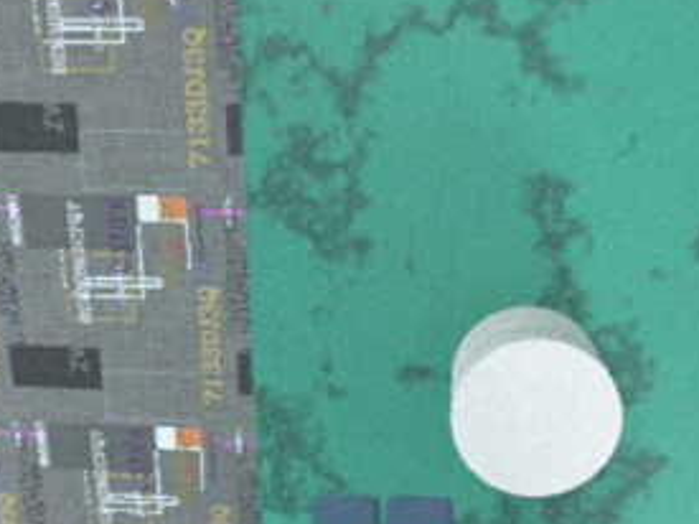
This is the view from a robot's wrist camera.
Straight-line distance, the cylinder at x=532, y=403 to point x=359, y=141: 3.6 inches.
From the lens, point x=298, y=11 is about 9.4 inches away.
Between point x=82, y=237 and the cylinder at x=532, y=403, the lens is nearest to the cylinder at x=532, y=403.
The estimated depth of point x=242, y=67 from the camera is 9.7 inches.
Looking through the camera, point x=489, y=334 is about 9.2 inches away.
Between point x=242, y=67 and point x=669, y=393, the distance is 6.5 inches.
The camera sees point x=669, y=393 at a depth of 9.7 inches.
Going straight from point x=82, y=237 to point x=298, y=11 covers 32.5 inches.
